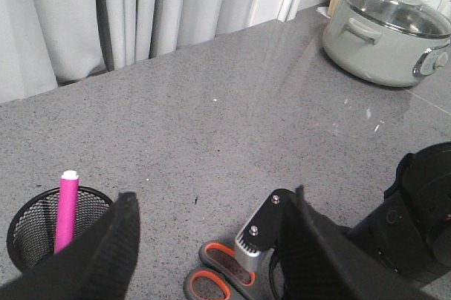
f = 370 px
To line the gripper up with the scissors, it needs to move 3.1 centimetres to the right.
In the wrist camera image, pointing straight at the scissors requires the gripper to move down.
